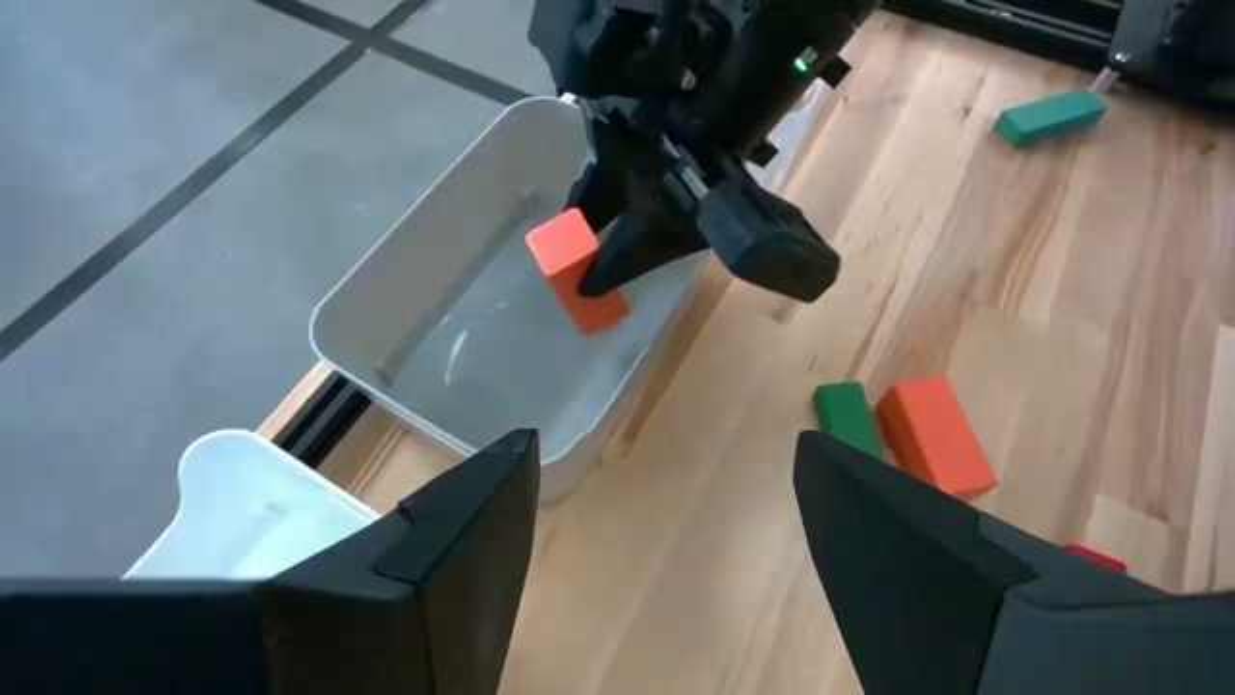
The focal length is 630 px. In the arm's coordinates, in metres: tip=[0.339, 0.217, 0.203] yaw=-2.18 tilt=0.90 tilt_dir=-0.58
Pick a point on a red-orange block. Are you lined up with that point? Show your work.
Red-orange block: pixel (564, 244)
Going straight down, the gripper lands at: (660, 629)
Offset right in the picture: about -0.043 m
Offset up in the picture: about 0.161 m
Picture right, in the arm's axes = (cos(yaw), sin(yaw)) = (cos(-2.18), sin(-2.18)) = (-0.572, -0.820)
Picture up, in the arm's axes = (-sin(yaw), cos(yaw)) = (0.820, -0.572)
Move = offset right * picture right + offset up * picture up = -0.043 * (-0.572, -0.820) + 0.161 * (0.820, -0.572) = (0.157, -0.057) m
Target = tip + move = (0.339, 0.217) + (0.157, -0.057) = (0.496, 0.160) m
Distance to move = sqrt(0.157^2 + (-0.057)^2) = 0.167 m
Lined up (within 0.02 m)? 0.167 >= 0.02, so no
